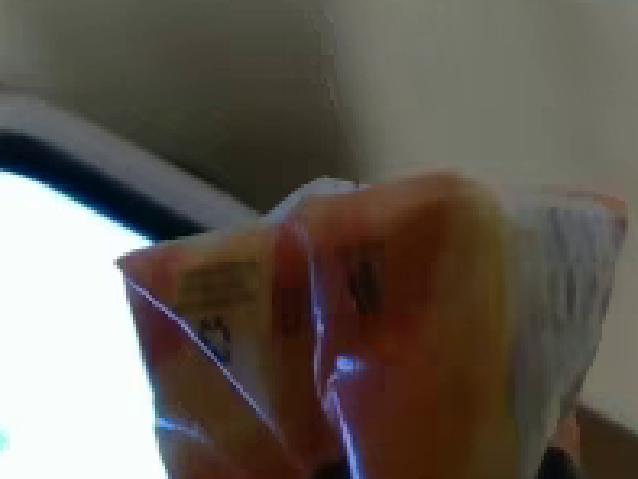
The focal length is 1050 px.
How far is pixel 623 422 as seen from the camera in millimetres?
329

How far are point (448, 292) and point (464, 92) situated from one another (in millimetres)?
159

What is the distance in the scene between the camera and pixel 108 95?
265 mm

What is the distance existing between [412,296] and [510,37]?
0.482 feet

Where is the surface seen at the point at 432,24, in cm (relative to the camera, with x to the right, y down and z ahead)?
(2.4, -4.6, 22.0)

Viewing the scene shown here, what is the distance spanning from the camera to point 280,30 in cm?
23.3

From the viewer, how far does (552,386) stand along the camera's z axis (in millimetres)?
87

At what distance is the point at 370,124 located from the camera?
0.819 ft

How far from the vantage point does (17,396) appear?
169 mm

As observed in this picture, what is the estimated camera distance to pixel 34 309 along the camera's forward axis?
171 millimetres

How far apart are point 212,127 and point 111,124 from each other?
2.8cm

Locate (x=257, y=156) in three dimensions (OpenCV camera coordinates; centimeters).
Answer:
(-1.5, -2.1, 27.1)

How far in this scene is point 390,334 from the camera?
8.3cm

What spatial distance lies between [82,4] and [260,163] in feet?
0.20

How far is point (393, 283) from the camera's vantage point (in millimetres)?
83

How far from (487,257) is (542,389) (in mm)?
13

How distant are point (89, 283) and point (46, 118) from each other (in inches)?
1.08

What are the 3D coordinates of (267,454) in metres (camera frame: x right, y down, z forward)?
(-0.004, 0.020, 0.100)
